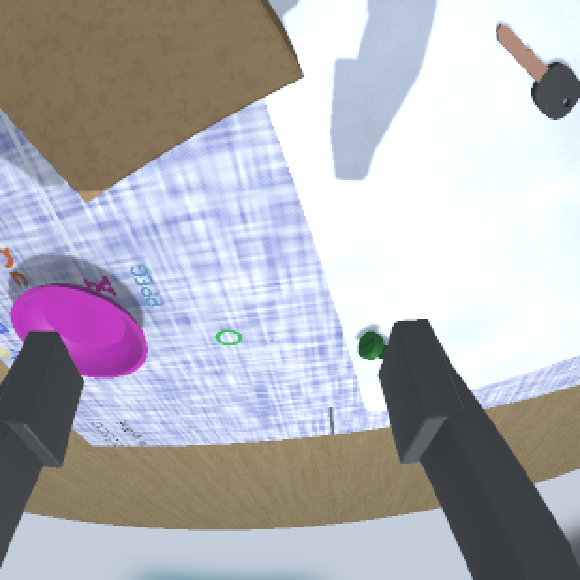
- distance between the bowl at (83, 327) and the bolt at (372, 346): 15.8 centimetres
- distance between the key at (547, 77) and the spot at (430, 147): 5.6 centimetres
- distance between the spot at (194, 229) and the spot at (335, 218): 6.0 centimetres
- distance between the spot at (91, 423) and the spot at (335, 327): 22.4 centimetres
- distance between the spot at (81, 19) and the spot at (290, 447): 237.0 centimetres
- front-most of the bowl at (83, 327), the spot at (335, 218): the spot at (335, 218)
